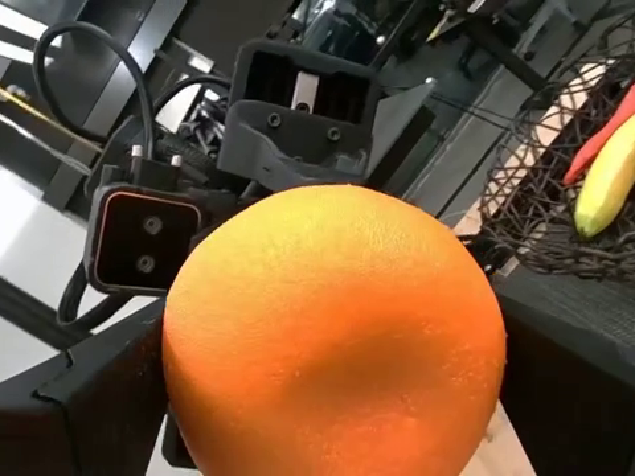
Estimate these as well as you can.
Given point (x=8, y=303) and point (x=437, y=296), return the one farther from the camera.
point (x=8, y=303)
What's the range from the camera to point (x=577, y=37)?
Looks like 108.2 inches.
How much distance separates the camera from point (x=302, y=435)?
It's roughly 3.2 inches from the lens.
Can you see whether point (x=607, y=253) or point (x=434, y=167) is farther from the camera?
Probably point (x=434, y=167).
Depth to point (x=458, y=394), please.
Point (x=458, y=394) sits about 3.3 inches away.
